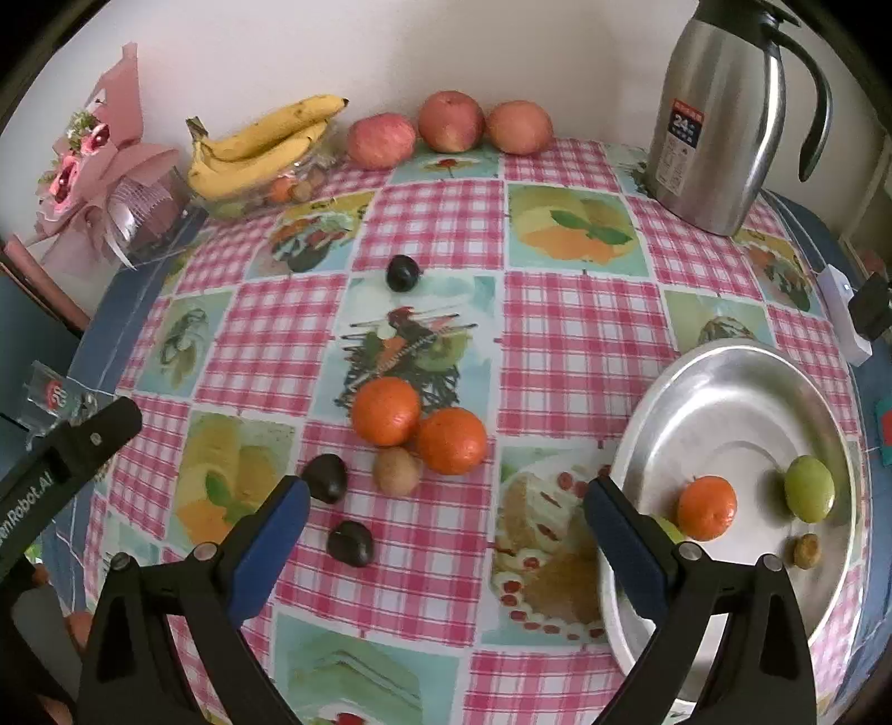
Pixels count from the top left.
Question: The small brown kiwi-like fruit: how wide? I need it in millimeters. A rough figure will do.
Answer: About 25 mm.

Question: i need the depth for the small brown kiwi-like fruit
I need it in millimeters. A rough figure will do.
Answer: About 170 mm.

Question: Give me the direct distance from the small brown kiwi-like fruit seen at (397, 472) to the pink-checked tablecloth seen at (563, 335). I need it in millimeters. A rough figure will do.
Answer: About 135 mm.

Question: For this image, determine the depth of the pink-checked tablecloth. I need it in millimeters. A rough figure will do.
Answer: About 213 mm.

